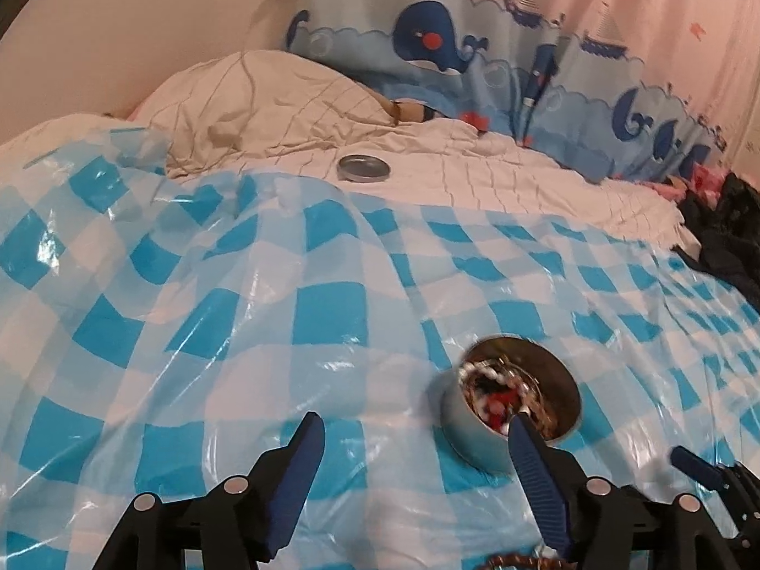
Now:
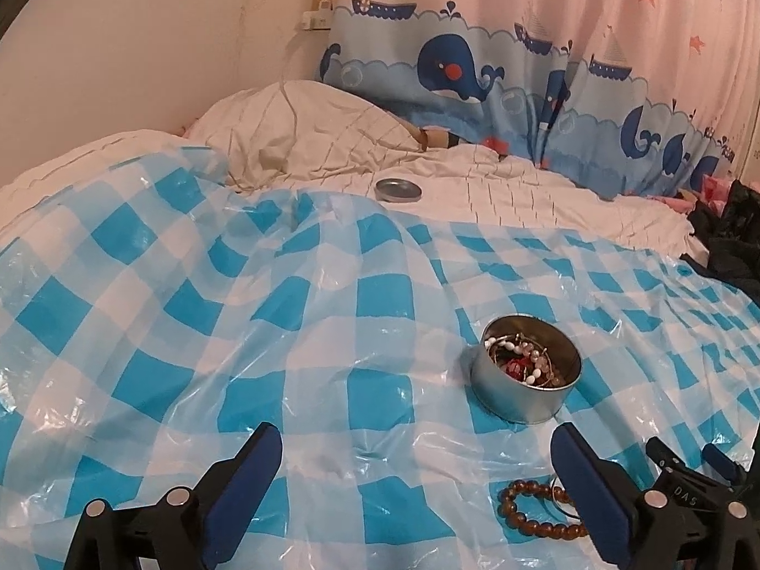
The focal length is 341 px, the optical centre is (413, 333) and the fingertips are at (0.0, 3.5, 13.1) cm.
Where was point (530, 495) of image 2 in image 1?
[510, 569]
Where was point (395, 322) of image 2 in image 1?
[341, 352]
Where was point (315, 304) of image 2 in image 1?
[244, 324]
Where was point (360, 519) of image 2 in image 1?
out of view
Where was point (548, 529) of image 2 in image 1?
out of view
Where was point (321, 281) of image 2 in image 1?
[253, 292]
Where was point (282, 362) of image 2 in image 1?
[201, 409]
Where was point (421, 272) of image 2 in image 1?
[380, 275]
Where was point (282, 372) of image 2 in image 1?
[201, 423]
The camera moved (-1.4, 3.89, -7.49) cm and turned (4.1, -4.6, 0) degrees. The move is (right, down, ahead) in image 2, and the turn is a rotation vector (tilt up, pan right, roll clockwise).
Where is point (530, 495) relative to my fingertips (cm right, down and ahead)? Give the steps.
In image 1: (510, 569)
Lens distortion: too large to triangulate
Depth ≈ 23.1 cm
Right of the camera ≈ 9.0 cm
Down from the camera ≈ 12.6 cm
Offset = (right, down, depth) - fingertips = (9.0, 12.6, 23.1) - (0.0, 3.5, 13.1) = (9.0, 9.1, 10.0) cm
Would closing now pinch that exact spot? no
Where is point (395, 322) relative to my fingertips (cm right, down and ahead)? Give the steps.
In image 1: (341, 352)
Lens distortion: small
With the camera's turn undone = (341, 352) rotated by (-4.1, 4.6, 0) degrees = (369, 376)
Parallax in y = 376 - 322 = 54 px
Pixels from centre = 376 - 333 = 43 px
Depth = (focal length · move down - pixels from centre · move ahead) / parallax = (341 · 3.89 - 43 · (-7.49)) / 54 = (1326.49 - (-322.07)) / 54 = 1648.56 / 54 = 30.5 cm
Right of the camera = (x - centre x) · depth / focal length = (395 - 413) · 30.5 / 341 = -1.6 cm
Down from the camera = (y - centre y) · depth / focal length = (322 - 333) · 30.5 / 341 = -1.0 cm
Offset = (right, down, depth) - fingertips = (-1.6, -1.0, 30.5) - (0.0, 3.5, 13.1) = (-1.6, -4.5, 17.4) cm
Would closing now pinch that exact spot? no
